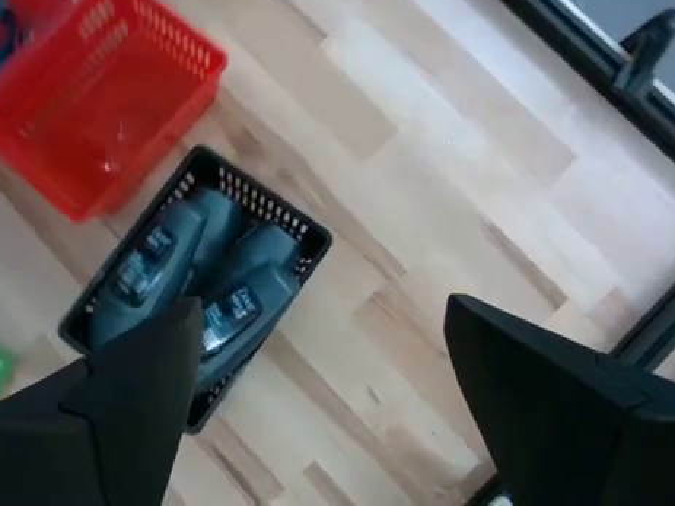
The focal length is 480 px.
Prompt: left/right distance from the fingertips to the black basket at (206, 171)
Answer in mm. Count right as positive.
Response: -68

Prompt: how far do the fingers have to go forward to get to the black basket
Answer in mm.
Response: 230

